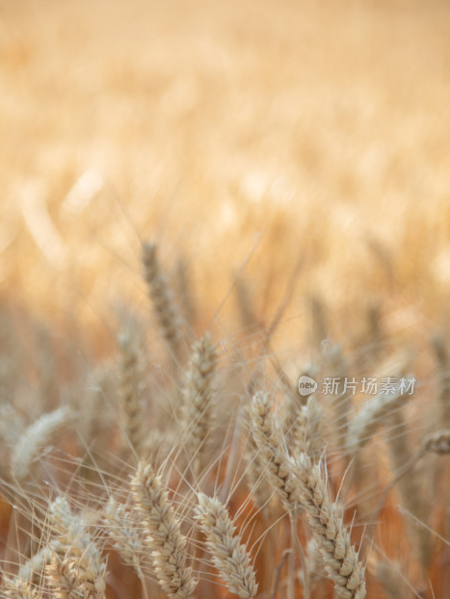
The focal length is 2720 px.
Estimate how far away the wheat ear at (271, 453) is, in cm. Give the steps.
Edge pixels: (256, 392), (292, 514)
Actual size ≈ 7.0 cm
Apparent size = √((292 − 256)² + (514 − 392)²) = 127 px
Depth = focal length × actual size ÷ apparent size = 2720 × 7.0 ÷ 127 = 149.9 cm
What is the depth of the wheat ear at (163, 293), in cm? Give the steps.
Edge pixels: (143, 243), (178, 353)
Actual size ≈ 7.3 cm
Apparent size = √((178 − 143)² + (353 − 243)²) = 115 px
Depth = focal length × actual size ÷ apparent size = 2720 × 7.3 ÷ 115 = 172.7 cm
